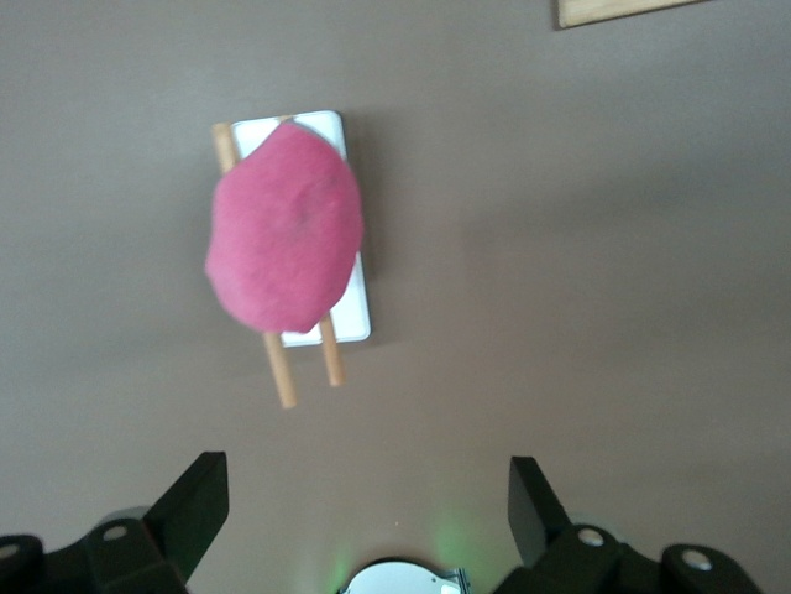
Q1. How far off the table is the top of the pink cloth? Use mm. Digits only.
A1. 138

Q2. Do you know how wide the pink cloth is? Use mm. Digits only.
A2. 120

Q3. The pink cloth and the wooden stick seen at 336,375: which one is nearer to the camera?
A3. pink cloth

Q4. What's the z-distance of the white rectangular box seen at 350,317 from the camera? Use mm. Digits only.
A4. 511

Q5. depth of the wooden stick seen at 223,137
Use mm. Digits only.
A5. 367

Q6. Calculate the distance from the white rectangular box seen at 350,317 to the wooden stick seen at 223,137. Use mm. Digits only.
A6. 219

